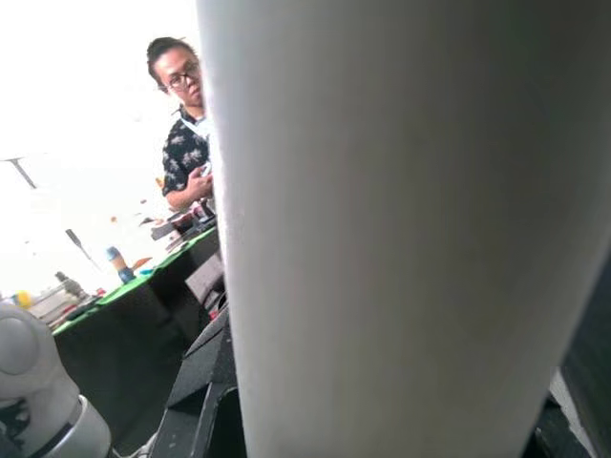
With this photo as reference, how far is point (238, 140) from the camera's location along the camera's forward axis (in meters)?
0.05

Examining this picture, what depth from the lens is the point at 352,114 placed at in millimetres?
42

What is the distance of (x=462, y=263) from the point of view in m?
0.04

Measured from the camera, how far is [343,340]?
2.00 inches

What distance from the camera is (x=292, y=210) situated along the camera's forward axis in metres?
0.05

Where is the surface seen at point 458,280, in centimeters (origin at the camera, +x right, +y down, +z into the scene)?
(1.8, 0.6, 4.5)

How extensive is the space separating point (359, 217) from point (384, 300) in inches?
0.43

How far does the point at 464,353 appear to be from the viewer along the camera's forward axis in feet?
0.16

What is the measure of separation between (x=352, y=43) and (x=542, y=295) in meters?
0.04

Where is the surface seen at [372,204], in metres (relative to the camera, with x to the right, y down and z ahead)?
(0.008, -0.002, 0.044)

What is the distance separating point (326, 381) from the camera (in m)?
0.06

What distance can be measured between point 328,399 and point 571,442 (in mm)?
40

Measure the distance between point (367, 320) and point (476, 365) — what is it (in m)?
0.02

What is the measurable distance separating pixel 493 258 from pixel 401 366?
19mm

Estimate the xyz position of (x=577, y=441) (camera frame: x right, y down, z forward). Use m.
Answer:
(0.043, 0.034, 0.061)

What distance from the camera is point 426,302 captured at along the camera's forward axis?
0.05 meters

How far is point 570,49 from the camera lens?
39 millimetres
